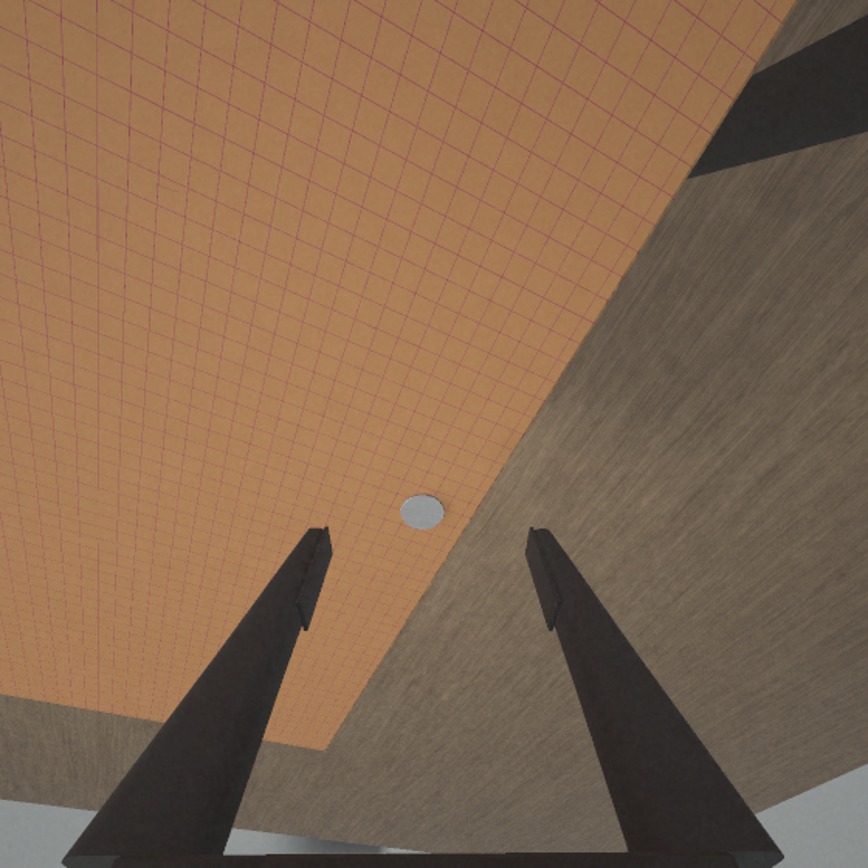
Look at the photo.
distance left right from fingers to the spot at pixel (144, 140) in meters? Roughly is fine. Count left as positive. Answer: +0.10
Please say distance from gripper finger tip until the coin. Use meters. Roughly is fine. Answer: 0.07
Tell me how far into the scene the spot at pixel (27, 109) sits, measured from the camera. Use meters. Roughly is fine. Answer: 0.12
Quick one: is the spot at pixel (27, 109) leftward of the tool tip? Answer yes or no. Answer: Yes
Along the direction of approach, how far does the spot at pixel (144, 140) lie ahead of the tips in meters? Roughly is fine. Answer: 0.06
How big is the sideways gap from the hand to the spot at pixel (272, 227), and which way in meters? Roughly is fine. Count left as positive. Answer: +0.06
Along the approach direction, how far must the gripper still advance to reach the spot at pixel (272, 227) in meters? Roughly is fine. Answer: 0.06
